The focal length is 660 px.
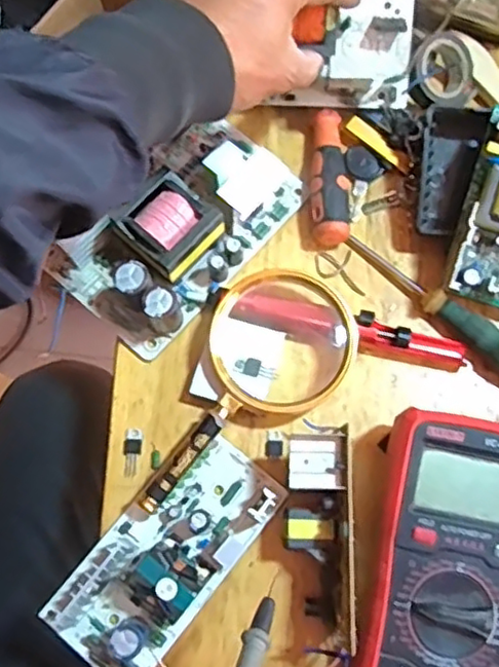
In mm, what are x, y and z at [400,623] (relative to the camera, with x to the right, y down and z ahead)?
(82, 158, 356)

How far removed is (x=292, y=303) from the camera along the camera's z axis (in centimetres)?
42.9

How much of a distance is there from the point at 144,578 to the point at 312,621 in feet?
0.347

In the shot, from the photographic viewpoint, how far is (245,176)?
42.4cm

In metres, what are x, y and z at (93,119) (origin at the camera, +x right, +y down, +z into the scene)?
(-0.069, -0.095, 0.298)

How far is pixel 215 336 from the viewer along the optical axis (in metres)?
0.415

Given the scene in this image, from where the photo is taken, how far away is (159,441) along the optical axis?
424mm

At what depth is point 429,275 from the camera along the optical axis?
0.451m

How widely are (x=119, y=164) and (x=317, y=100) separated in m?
0.204

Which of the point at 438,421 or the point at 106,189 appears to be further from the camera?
the point at 438,421

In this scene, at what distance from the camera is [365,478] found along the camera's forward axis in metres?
0.414

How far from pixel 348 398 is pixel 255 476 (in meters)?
0.080

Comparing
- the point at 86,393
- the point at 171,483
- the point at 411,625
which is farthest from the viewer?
the point at 86,393

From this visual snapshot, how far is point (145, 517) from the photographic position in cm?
40.7

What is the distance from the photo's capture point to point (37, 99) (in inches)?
11.07

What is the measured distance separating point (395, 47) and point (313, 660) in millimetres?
405

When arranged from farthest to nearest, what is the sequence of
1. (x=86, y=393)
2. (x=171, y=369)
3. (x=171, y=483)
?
1. (x=86, y=393)
2. (x=171, y=369)
3. (x=171, y=483)

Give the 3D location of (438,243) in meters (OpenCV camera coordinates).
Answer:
(0.132, -0.063, 0.457)

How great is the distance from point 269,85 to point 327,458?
0.709 feet

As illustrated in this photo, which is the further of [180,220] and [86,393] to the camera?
[86,393]

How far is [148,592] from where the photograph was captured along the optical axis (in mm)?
361

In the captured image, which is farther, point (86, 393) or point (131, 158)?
point (86, 393)

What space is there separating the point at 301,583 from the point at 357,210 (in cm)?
25.1
